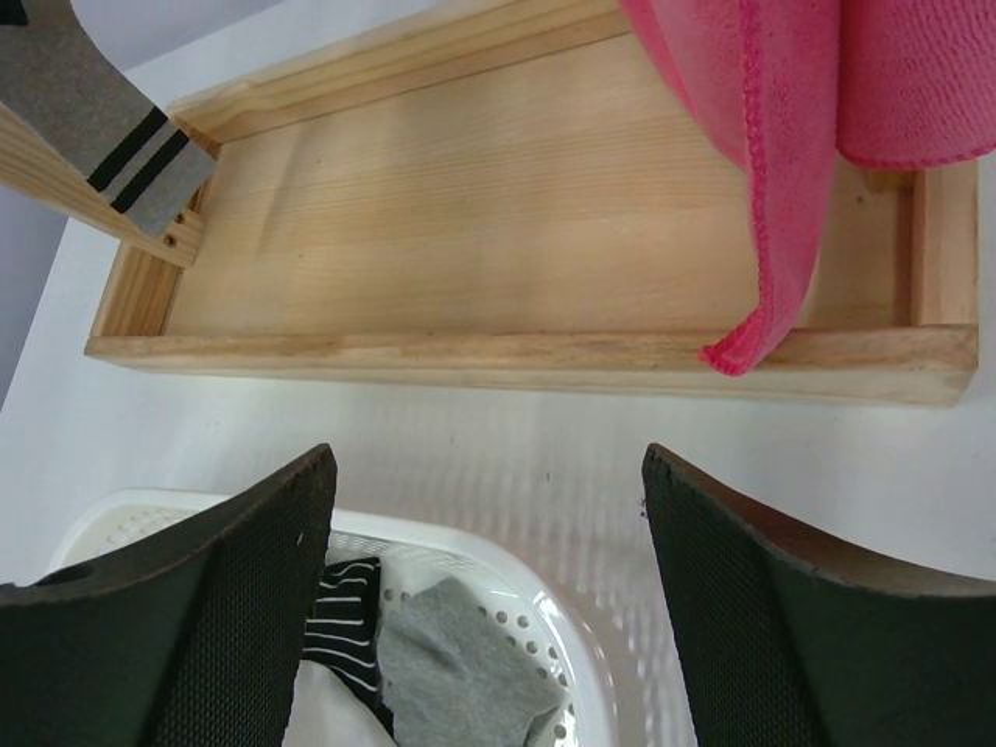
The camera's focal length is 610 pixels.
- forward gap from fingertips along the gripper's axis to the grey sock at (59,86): 26 cm.
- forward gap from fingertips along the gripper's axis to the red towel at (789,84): 4 cm.
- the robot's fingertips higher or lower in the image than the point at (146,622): Higher.
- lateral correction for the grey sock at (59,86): Left.
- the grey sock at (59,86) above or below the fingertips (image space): Above.
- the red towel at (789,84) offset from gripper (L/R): 6 cm right.
